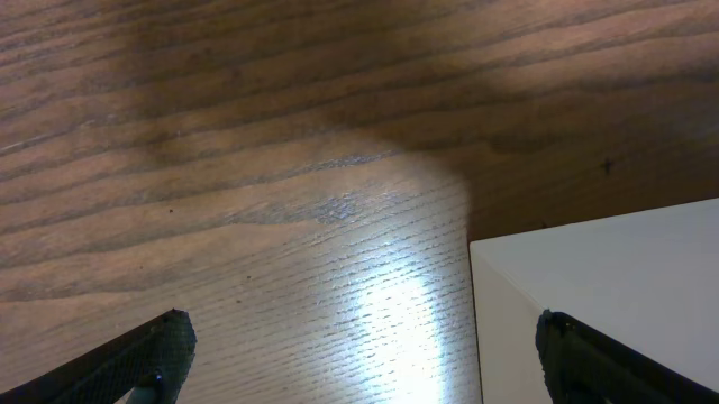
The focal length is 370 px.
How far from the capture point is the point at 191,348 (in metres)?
0.098

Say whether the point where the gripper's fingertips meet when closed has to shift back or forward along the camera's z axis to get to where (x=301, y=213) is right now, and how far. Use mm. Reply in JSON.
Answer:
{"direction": "forward", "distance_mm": 58}

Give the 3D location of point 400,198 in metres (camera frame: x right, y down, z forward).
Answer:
(0.016, -0.002, 0.156)

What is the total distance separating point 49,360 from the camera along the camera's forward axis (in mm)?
158

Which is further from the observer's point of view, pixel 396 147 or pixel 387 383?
pixel 387 383

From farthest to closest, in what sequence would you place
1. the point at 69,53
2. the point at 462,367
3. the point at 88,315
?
the point at 462,367 → the point at 88,315 → the point at 69,53

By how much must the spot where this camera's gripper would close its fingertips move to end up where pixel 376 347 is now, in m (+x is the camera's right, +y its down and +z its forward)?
(0.008, 0.034, 0.076)

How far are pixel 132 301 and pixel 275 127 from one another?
0.098 metres

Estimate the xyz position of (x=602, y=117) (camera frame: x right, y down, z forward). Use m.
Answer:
(0.104, -0.037, 0.156)

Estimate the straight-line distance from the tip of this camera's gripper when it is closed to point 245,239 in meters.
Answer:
0.078

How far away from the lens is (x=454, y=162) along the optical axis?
6.08 inches

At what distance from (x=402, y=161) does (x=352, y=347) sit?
89mm

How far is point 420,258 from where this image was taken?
163 millimetres

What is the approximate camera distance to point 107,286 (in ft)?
0.502

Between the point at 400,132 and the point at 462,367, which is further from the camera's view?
the point at 462,367

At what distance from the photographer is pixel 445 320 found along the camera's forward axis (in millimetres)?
171

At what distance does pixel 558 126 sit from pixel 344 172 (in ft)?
0.308

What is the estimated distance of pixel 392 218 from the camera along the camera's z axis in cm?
15.8

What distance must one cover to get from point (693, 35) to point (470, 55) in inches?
3.81

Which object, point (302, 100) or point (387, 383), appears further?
point (387, 383)

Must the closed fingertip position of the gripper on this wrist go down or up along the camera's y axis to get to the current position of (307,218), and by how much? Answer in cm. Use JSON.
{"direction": "up", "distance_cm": 2.7}

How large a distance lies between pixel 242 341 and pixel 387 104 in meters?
0.122

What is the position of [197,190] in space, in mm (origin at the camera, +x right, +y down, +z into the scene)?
(-67, -5, 148)

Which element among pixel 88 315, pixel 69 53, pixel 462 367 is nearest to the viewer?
pixel 69 53

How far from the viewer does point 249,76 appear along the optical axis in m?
0.140

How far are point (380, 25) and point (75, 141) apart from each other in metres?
0.126

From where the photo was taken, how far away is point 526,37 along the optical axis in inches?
5.74
